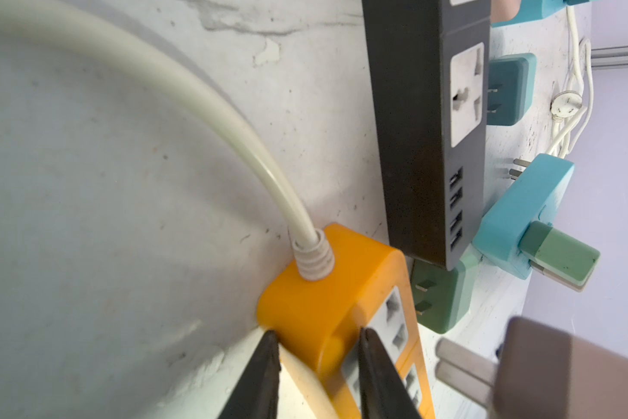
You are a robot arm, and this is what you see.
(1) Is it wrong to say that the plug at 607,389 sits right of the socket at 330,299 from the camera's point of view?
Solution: no
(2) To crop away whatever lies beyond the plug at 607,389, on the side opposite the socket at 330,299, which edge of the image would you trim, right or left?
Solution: right
